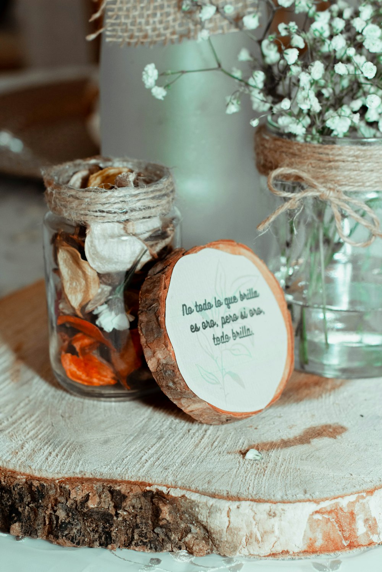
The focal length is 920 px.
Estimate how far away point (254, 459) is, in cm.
41.3
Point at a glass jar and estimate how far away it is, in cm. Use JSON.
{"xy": [100, 293], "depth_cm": 43.3}
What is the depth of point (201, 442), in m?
0.426
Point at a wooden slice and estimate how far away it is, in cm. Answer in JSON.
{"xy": [216, 331], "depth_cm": 43.7}
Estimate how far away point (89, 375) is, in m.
0.450
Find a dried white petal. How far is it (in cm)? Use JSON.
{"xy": [76, 278], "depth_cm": 43.2}
